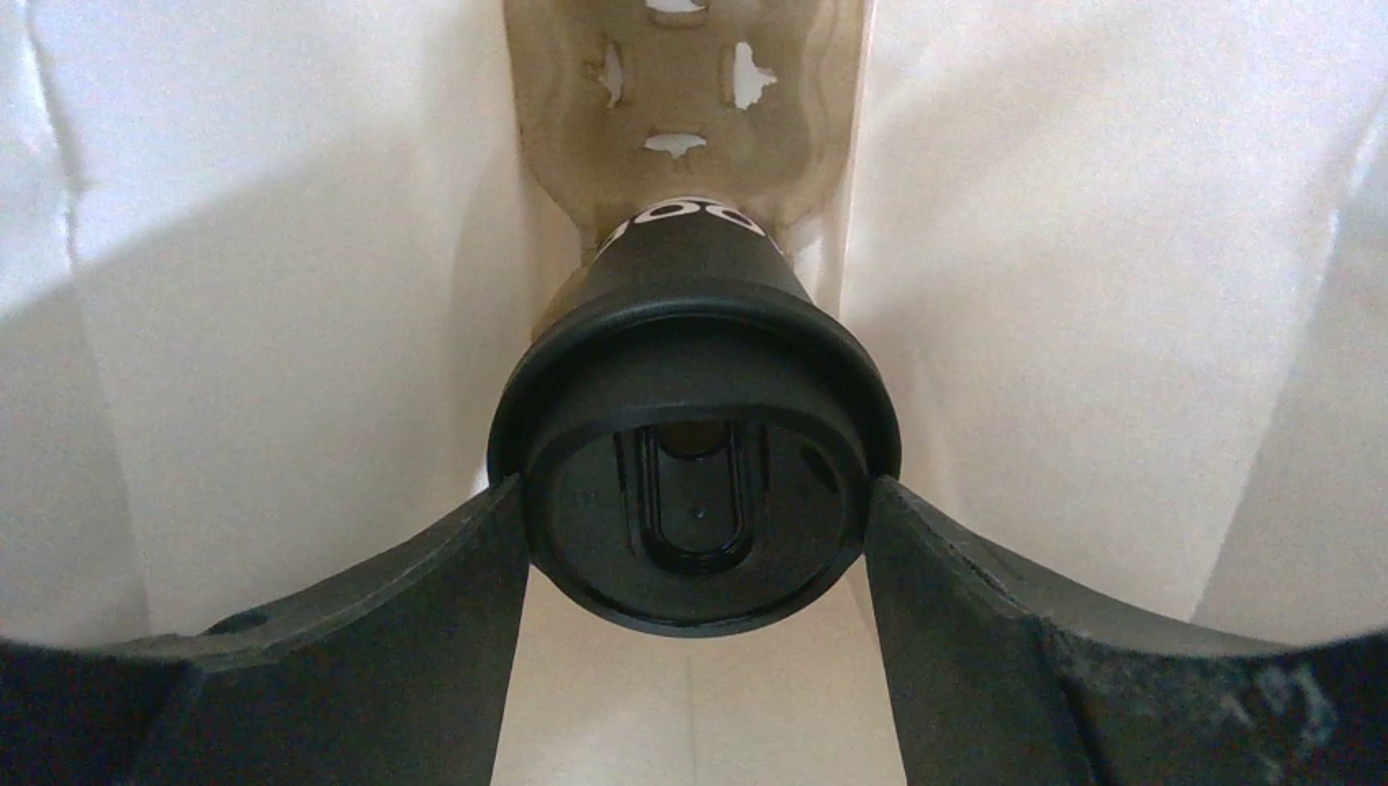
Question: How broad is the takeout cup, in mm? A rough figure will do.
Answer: 78 mm.

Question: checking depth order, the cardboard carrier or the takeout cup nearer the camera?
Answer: The takeout cup.

